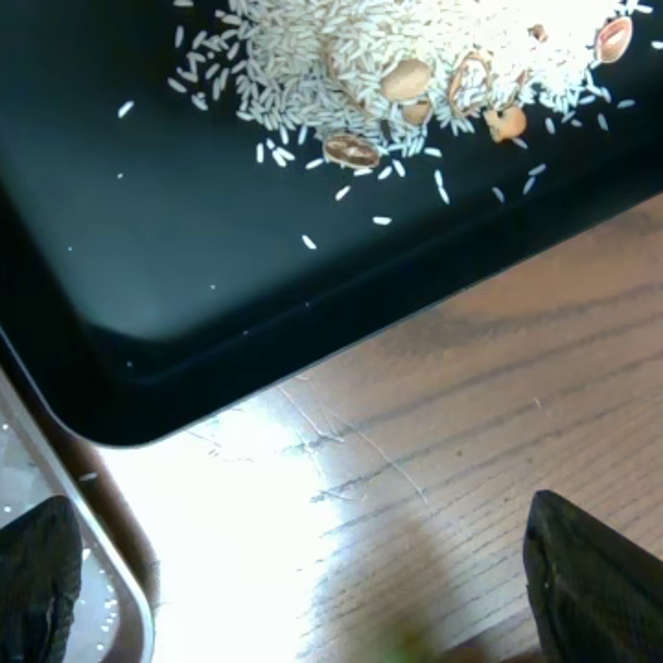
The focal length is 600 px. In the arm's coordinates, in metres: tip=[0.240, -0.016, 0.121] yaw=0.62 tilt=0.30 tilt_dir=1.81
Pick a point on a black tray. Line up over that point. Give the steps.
Black tray: pixel (109, 227)
Spot straight below the gripper: (257, 392)
Gap right in the image ≈ -0.050 m
Gap up in the image ≈ 0.052 m
Image right, in the arm's axes = (cos(yaw), sin(yaw)) = (cos(0.62), sin(0.62)) = (0.814, 0.581)
Image up, in the arm's axes = (-sin(yaw), cos(yaw)) = (-0.581, 0.814)
Move = gap right × image right + gap up × image up = -0.050 × (0.814, 0.581) + 0.052 × (-0.581, 0.814) = (-0.071, 0.013) m
Goal = tip + move = (0.240, -0.016) + (-0.071, 0.013) = (0.169, -0.003) m
Length of the move = √((-0.071)² + 0.013²) = 0.072 m
Already lined up (within 0.02 m)? 0.072 ≥ 0.02, so no
